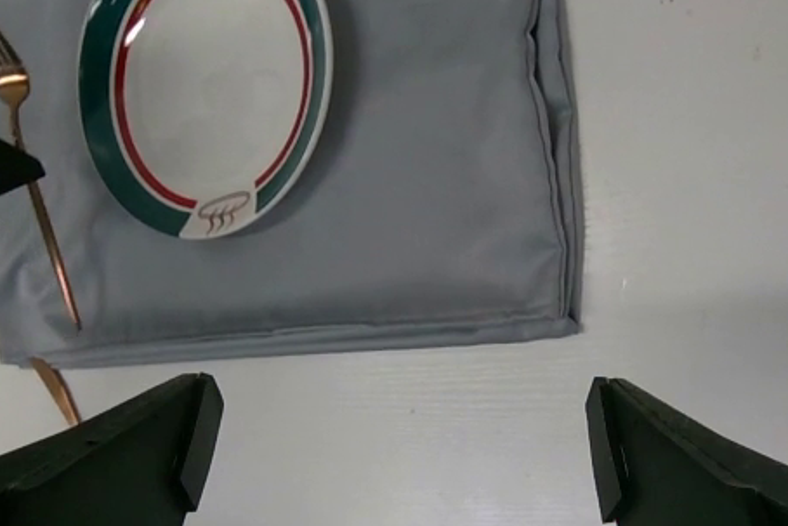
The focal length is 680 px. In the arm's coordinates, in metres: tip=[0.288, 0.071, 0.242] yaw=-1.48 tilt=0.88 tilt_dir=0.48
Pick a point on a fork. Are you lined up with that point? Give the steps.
Fork: pixel (4, 65)
Where the gripper would land if lowered vertically: (601, 312)
Error right in the image ≈ -0.362 m
Error up in the image ≈ 0.148 m
Image right, in the arm's axes = (cos(yaw), sin(yaw)) = (cos(-1.48), sin(-1.48)) = (0.091, -0.996)
Image up, in the arm's axes = (-sin(yaw), cos(yaw)) = (0.996, 0.091)
Move = error right · image right + error up · image up = -0.362 · (0.091, -0.996) + 0.148 · (0.996, 0.091) = (0.114, 0.374) m
Goal = tip + move = (0.288, 0.071) + (0.114, 0.374) = (0.402, 0.445) m
Length of the move = √(0.114² + 0.374²) = 0.391 m
Lined up (within 0.02 m)? 0.391 ≥ 0.02, so no
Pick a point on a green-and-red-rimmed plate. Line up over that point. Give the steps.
Green-and-red-rimmed plate: pixel (205, 47)
Where the gripper would land if lowered vertically: (601, 312)
Error right in the image ≈ -0.248 m
Error up in the image ≈ 0.160 m
Image right, in the arm's axes = (cos(yaw), sin(yaw)) = (cos(-1.48), sin(-1.48)) = (0.091, -0.996)
Image up, in the arm's axes = (-sin(yaw), cos(yaw)) = (0.996, 0.091)
Move = error right · image right + error up · image up = -0.248 · (0.091, -0.996) + 0.160 · (0.996, 0.091) = (0.137, 0.262) m
Goal = tip + move = (0.288, 0.071) + (0.137, 0.262) = (0.425, 0.333) m
Length of the move = √(0.137² + 0.262²) = 0.296 m
Lined up already (within 0.02 m)? 0.296 ≥ 0.02, so no
